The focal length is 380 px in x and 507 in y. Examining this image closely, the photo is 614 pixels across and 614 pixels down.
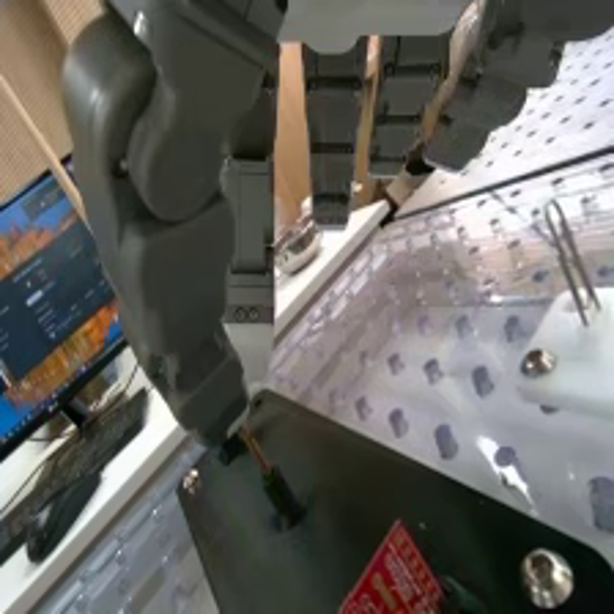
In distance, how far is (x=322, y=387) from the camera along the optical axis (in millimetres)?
212

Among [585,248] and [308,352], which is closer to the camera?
[585,248]

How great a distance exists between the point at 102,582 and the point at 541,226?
0.908 ft

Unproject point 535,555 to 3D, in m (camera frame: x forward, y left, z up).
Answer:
(0.078, -0.047, -0.039)

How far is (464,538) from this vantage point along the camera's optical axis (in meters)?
0.09

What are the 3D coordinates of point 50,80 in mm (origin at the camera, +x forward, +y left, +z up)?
(2255, 1577, 1027)

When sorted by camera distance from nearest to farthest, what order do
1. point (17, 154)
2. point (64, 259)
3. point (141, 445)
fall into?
point (141, 445), point (64, 259), point (17, 154)

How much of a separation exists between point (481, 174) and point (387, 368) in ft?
0.60

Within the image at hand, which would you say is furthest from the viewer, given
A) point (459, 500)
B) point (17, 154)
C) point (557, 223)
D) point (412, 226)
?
point (17, 154)

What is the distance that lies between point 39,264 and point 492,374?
35.83 inches

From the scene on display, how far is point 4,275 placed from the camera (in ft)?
2.51

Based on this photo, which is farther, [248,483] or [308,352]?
[308,352]

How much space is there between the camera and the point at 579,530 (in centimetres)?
8.5

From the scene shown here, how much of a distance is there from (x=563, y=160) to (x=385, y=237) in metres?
0.14

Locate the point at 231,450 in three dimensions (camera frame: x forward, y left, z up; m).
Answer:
(0.199, 0.042, -0.058)

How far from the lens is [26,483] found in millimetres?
853

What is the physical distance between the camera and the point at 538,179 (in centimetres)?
22.8

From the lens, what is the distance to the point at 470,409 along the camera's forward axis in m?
0.13

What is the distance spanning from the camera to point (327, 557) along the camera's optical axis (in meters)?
0.11

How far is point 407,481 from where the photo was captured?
0.11 m

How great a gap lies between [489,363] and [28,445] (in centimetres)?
140.5

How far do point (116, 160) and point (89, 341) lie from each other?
86.5cm

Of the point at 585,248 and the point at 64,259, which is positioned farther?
the point at 64,259
